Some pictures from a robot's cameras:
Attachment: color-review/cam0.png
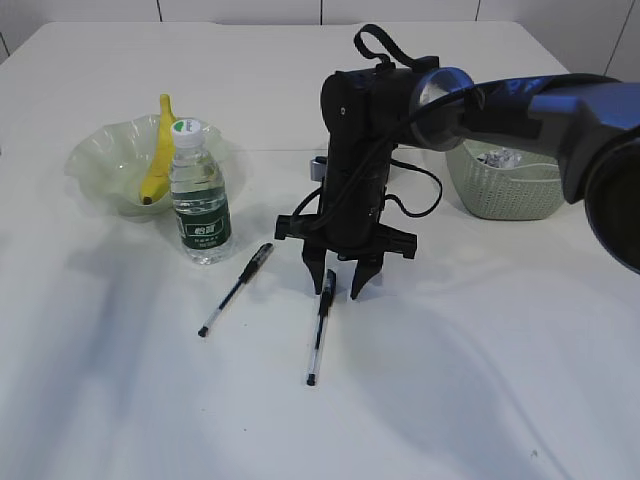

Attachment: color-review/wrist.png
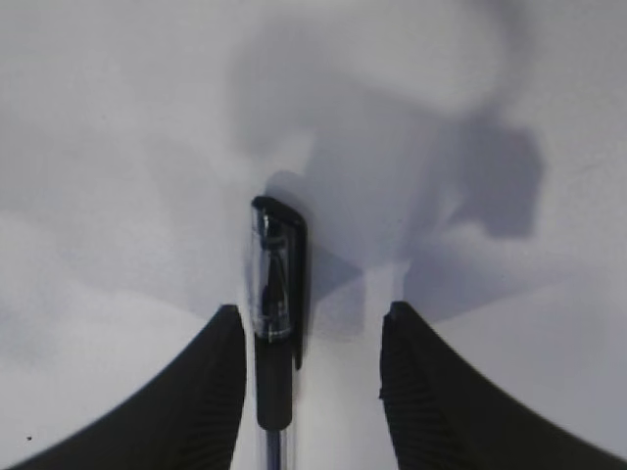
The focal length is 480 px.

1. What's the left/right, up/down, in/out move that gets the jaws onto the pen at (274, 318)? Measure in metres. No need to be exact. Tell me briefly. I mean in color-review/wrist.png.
Estimate: 0.01 metres to the left, 0.00 metres down and 0.00 metres forward.
